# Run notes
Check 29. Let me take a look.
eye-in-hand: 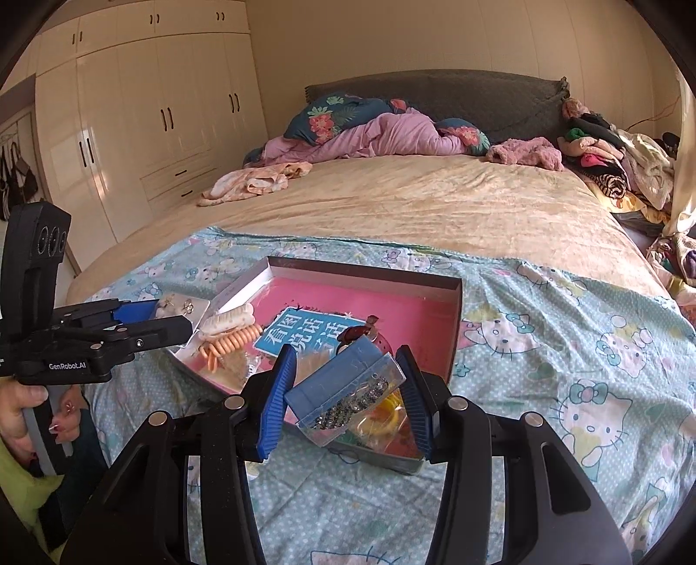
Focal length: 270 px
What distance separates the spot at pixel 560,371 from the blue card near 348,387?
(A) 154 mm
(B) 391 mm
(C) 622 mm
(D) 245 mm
D
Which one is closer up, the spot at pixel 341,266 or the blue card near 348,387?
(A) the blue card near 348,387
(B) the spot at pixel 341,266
A
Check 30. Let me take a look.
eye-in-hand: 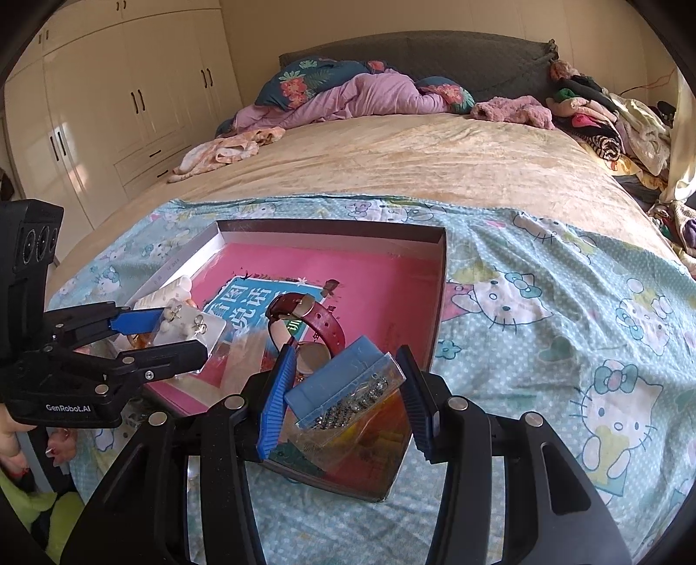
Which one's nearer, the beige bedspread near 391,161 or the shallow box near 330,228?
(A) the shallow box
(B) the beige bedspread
A
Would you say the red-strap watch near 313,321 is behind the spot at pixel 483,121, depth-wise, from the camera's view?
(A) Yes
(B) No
B
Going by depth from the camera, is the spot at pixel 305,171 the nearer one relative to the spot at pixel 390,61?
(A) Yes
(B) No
A
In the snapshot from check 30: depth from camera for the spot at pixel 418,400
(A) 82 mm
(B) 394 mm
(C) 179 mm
A
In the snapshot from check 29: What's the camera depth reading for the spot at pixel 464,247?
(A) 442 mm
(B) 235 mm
A
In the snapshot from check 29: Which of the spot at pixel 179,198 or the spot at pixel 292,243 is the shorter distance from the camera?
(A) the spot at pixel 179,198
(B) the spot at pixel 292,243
B
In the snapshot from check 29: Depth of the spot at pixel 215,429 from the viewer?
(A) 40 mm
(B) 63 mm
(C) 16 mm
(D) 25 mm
B
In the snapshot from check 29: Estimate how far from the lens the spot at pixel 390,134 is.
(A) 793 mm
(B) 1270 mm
B
